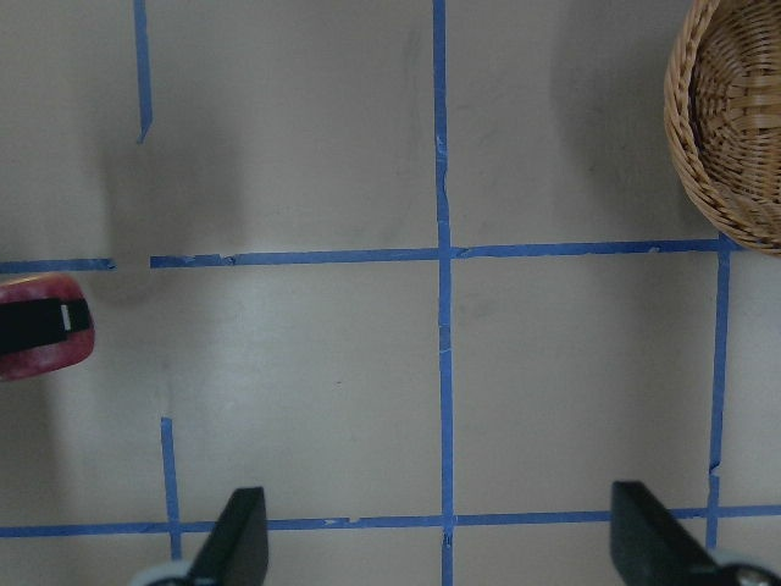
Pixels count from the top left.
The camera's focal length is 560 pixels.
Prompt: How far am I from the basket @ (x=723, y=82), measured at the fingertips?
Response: 0.441 metres.

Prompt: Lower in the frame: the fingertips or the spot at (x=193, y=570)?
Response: The spot at (x=193, y=570).

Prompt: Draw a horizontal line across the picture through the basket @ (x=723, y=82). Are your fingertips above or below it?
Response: Below.

